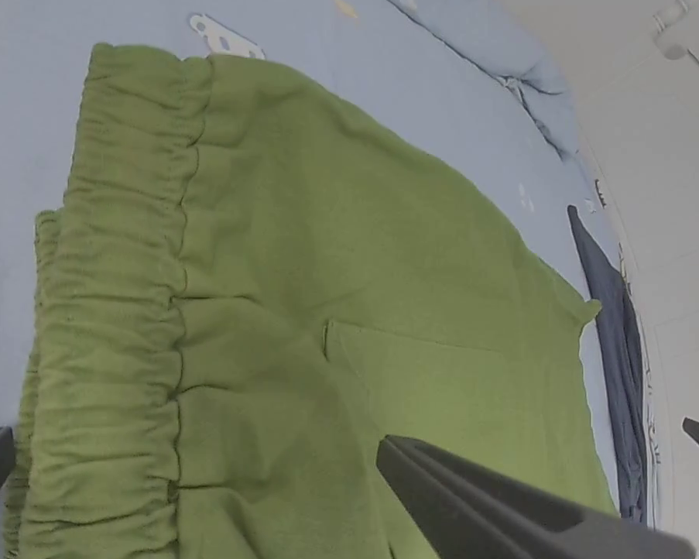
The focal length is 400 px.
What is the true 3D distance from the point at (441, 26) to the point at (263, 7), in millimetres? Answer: 368
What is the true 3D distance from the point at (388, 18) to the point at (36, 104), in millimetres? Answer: 413
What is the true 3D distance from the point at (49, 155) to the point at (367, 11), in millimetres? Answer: 377
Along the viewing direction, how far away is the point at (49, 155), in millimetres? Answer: 104
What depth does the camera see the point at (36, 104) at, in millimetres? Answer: 104
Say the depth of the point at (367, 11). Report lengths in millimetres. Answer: 372
